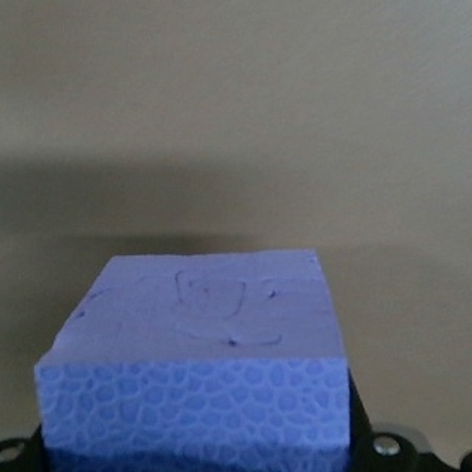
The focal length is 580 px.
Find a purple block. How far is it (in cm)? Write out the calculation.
Pixel: (194, 377)
Edge pixels: (38, 392), (347, 392)
Span in the image = 347 - 38 = 309 px
True span: about 5.8 cm
Distance from the camera = focal length * true span / span in the image = 580 * 5.8 / 309 = 10.9 cm
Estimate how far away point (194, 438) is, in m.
0.108
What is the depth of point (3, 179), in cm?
24.7
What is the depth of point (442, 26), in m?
0.218
